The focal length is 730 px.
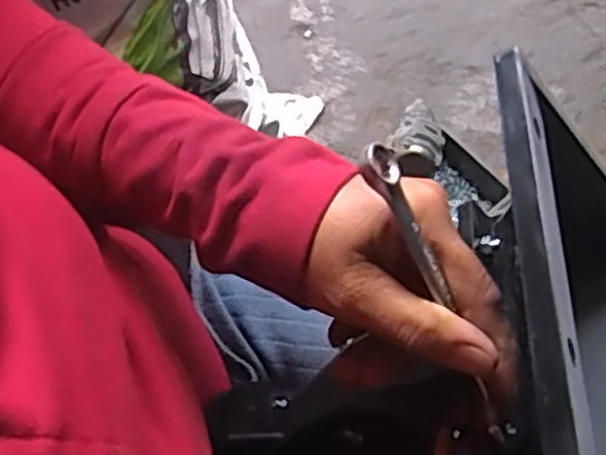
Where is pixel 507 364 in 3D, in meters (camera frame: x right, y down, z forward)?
(0.080, 0.054, 0.281)

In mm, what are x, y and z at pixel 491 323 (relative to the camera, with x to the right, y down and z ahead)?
(73, 37, 279)

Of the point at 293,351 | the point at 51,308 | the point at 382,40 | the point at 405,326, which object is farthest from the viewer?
the point at 382,40

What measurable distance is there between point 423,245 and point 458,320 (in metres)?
0.032

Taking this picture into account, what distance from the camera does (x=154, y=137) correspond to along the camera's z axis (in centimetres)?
32.2

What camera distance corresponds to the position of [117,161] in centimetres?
32.9

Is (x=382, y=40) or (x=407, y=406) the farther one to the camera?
(x=382, y=40)

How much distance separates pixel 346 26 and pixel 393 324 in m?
0.941

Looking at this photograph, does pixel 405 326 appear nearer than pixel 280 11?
Yes

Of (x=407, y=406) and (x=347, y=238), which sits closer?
(x=347, y=238)

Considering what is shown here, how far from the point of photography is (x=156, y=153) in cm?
32.2

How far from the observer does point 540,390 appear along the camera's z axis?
0.209 meters

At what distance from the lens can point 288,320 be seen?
1.430ft

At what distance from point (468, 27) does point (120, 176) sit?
3.029 ft

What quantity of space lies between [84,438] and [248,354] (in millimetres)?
211

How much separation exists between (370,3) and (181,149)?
927mm

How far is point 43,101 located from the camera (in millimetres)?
345

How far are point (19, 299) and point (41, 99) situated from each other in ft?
0.461

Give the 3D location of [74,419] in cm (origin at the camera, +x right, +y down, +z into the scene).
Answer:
(-7.1, 6.0, 22.6)

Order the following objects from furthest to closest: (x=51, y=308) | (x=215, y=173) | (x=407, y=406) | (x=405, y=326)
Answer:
(x=407, y=406)
(x=215, y=173)
(x=405, y=326)
(x=51, y=308)

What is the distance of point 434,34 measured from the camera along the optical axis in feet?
3.733

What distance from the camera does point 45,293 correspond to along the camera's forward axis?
0.249m

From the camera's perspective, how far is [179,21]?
0.647 metres
